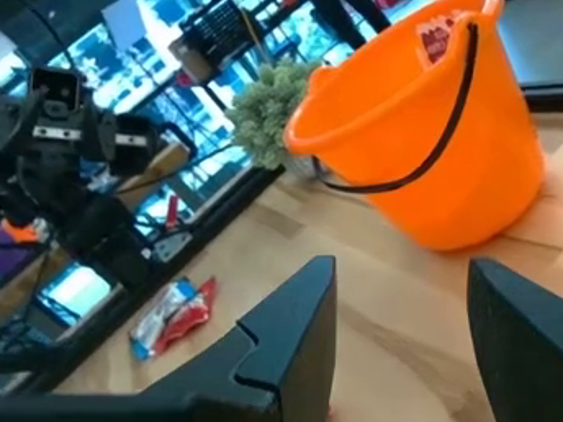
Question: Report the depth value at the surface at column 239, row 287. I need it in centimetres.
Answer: Approx. 58.1 centimetres.

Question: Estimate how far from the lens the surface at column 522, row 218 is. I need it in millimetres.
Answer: Approx. 338 millimetres.

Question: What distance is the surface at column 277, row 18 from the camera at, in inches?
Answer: Approx. 150.3 inches.

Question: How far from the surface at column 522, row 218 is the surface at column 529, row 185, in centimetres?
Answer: Approx. 2.2 centimetres.

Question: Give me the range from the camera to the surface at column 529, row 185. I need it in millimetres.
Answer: Approx. 336 millimetres.

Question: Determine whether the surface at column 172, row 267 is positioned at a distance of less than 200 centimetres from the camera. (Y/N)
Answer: Y.

